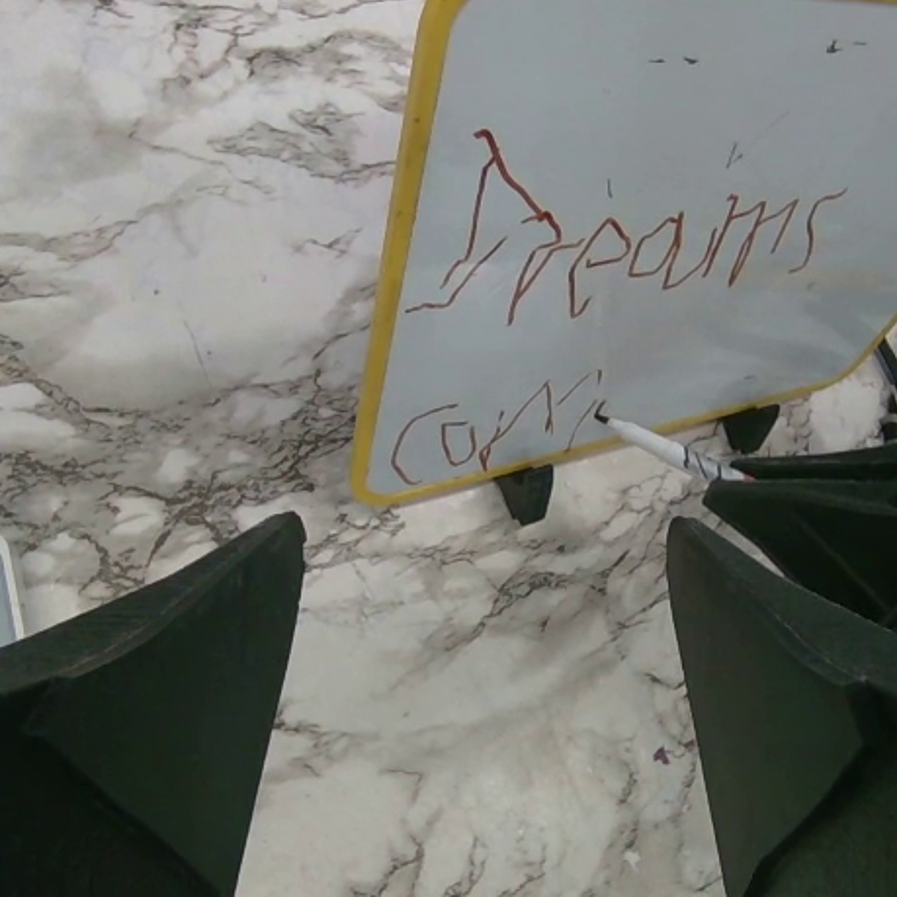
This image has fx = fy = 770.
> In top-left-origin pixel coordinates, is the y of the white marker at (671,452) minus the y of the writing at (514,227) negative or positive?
Positive.
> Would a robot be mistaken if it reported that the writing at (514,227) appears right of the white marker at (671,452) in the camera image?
Yes.
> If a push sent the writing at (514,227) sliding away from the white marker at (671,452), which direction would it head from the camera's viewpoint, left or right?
Left.
